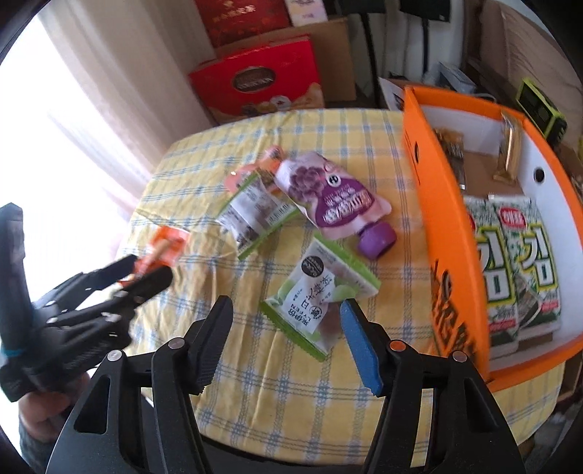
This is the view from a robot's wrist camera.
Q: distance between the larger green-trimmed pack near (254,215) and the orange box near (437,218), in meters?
about 0.146 meters
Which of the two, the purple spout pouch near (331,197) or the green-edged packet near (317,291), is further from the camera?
the purple spout pouch
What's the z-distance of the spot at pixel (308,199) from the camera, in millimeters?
about 185 millimeters
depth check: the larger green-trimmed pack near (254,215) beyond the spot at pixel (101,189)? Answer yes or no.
no
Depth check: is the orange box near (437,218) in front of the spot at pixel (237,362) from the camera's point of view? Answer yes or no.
yes
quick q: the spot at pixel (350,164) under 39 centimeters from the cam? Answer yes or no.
yes
